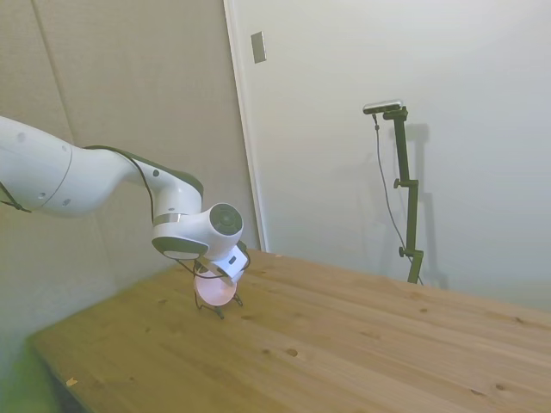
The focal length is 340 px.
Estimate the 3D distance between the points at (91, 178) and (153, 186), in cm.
18.4
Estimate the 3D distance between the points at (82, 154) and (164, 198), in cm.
20.2
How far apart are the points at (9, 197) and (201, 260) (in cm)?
39.4
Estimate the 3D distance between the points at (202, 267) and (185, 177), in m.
0.288
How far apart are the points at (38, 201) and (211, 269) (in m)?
0.451
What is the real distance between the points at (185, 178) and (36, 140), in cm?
29.1
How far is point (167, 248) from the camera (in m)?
0.649
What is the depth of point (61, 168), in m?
0.460
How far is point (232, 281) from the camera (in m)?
0.802
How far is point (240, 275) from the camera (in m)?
0.817
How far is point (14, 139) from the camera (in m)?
0.421
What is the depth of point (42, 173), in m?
0.443
